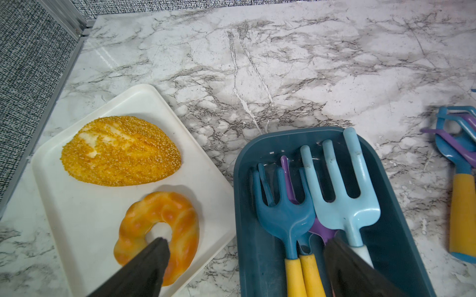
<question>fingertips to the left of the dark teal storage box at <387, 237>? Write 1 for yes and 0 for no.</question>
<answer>1</answer>
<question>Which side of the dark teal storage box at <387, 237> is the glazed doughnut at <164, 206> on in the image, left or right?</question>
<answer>left</answer>
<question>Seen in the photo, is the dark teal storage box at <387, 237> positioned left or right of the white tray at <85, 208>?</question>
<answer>right</answer>
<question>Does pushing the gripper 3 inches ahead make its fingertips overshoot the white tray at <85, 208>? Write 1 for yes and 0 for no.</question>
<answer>0</answer>
